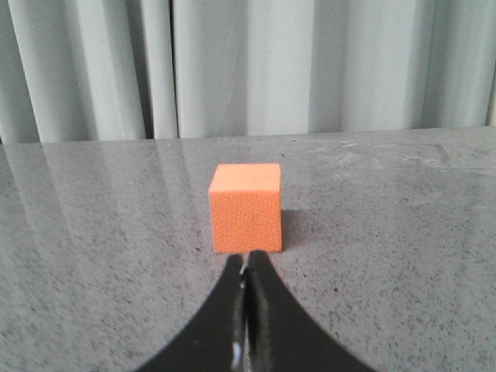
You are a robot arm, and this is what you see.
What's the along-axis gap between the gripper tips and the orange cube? approximately 19.0 cm
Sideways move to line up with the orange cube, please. left: 0.5 cm
